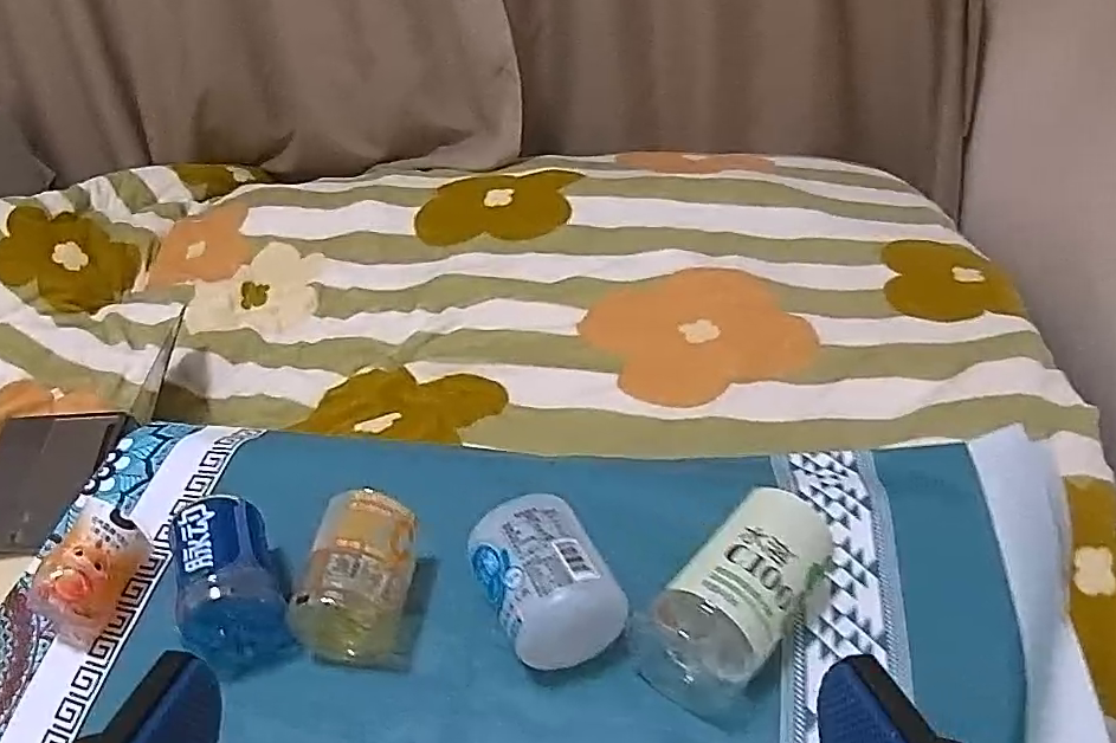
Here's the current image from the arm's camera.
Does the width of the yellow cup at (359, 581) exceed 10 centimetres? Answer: No.
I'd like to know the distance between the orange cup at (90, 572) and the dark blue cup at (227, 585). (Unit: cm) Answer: I'd say 11.8 centimetres.
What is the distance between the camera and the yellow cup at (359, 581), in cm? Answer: Roughly 36.3 centimetres.
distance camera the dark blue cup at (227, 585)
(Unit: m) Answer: 0.364 metres or so.
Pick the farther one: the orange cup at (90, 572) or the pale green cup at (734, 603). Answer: The orange cup, by depth.
